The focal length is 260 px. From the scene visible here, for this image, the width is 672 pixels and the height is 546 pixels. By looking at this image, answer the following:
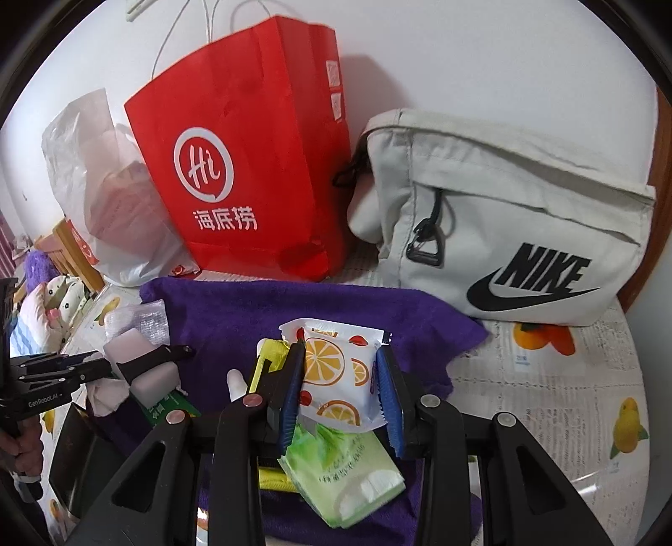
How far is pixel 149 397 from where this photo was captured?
0.171 m

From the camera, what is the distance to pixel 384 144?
185 millimetres

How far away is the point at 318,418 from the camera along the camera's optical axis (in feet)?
0.341

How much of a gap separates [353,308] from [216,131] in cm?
20.8

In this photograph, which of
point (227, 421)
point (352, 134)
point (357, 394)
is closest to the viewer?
point (227, 421)

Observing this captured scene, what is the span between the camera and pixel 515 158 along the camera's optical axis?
14.7cm

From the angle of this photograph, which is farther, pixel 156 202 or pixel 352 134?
pixel 156 202

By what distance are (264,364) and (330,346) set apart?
0.209 ft

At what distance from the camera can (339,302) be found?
0.788ft

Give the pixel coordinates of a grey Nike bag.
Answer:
(504, 235)

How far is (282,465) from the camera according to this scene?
119mm

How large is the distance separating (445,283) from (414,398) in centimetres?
15.5

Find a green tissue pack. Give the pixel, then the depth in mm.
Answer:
(340,479), 110 mm

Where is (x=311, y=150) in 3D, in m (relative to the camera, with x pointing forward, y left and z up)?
(0.196, 0.026, 0.113)

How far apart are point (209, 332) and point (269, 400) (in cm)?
22.2

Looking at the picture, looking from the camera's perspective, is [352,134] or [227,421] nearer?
[227,421]

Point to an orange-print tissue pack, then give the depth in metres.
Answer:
(336, 374), 0.111 metres

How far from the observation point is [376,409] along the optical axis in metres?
0.109

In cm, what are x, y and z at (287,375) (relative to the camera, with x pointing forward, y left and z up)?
(9.0, 2.0, -3.3)

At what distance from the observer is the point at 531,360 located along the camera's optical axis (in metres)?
0.193
